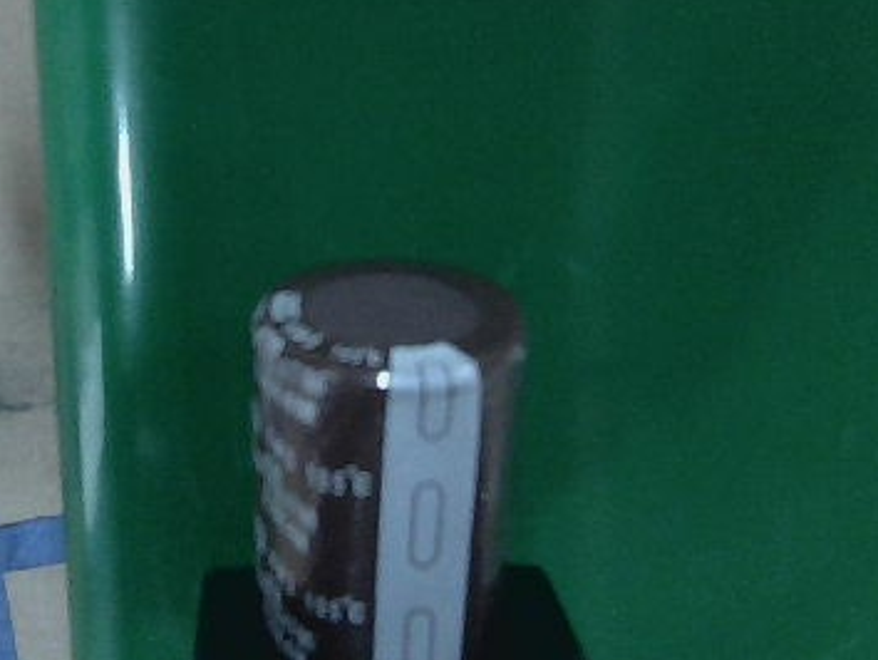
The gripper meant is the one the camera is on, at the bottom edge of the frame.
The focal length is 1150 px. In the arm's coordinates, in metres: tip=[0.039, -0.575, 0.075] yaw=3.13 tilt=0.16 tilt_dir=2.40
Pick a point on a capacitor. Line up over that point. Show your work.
Capacitor: at (388, 365)
Where the gripper would land: (370, 639)
Error right in the picture: about -0.005 m
Error up in the picture: about 0.051 m
Picture right, in the arm's axes = (cos(yaw), sin(yaw)) = (cos(3.13), sin(3.13)) = (-1.000, 0.012)
Picture up, in the arm's axes = (-sin(yaw), cos(yaw)) = (-0.012, -1.000)
Move = error right * picture right + error up * picture up = -0.005 * (-1.000, 0.012) + 0.051 * (-0.012, -1.000) = (0.004, -0.051) m
New position = tip + move = (0.039, -0.575) + (0.004, -0.051) = (0.043, -0.626) m
Length of the move = sqrt(0.004^2 + (-0.051)^2) = 0.051 m
Lined up to begin with (within 0.02 m)? 0.051 >= 0.02, so no
